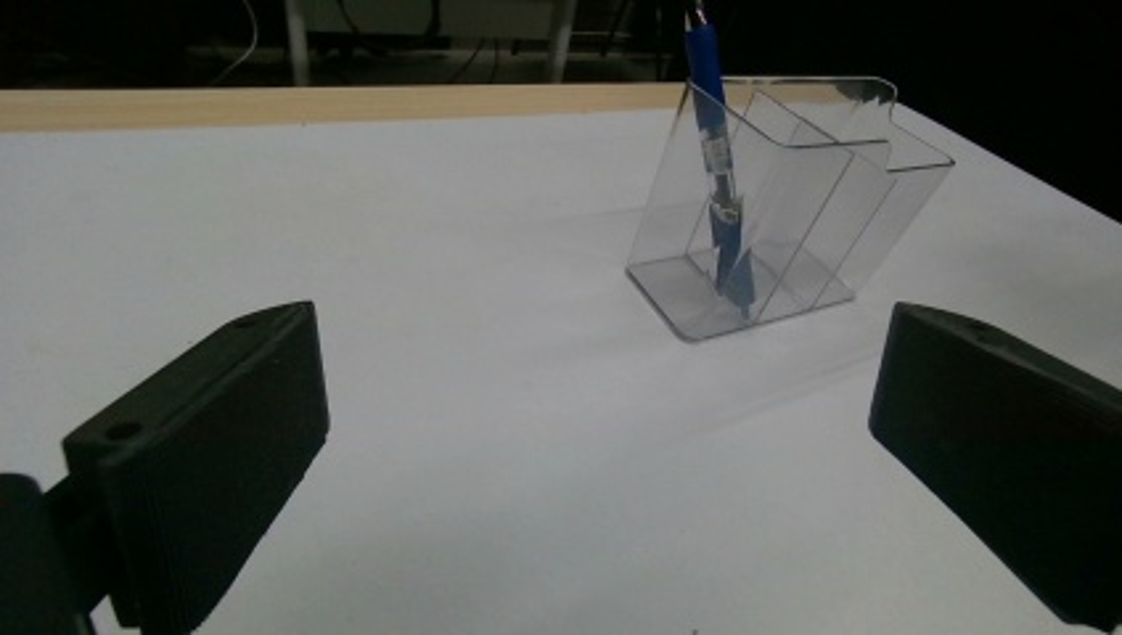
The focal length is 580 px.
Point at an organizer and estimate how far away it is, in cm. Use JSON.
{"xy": [840, 175], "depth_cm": 22.7}
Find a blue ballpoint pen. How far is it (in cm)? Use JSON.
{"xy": [726, 210], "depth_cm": 23.5}
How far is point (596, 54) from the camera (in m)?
2.278
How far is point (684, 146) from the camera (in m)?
0.243
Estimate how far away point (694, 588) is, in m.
0.184
